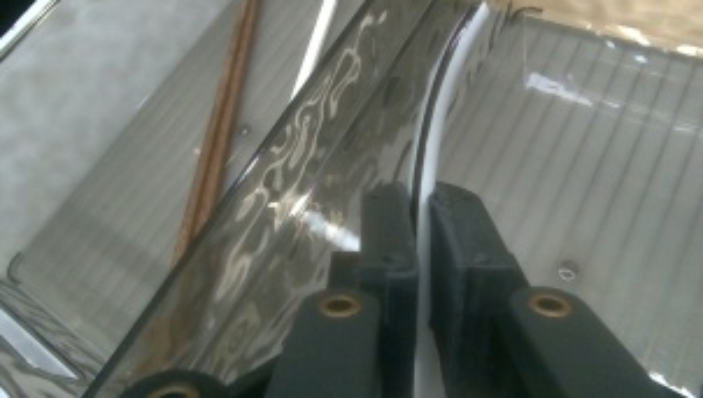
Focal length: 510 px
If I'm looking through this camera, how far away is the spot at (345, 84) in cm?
19.3 cm.
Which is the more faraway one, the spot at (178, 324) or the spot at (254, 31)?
The spot at (254, 31).
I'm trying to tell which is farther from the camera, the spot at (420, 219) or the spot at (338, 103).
The spot at (338, 103).
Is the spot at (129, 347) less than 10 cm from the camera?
No.
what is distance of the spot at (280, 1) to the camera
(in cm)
31.6 cm.
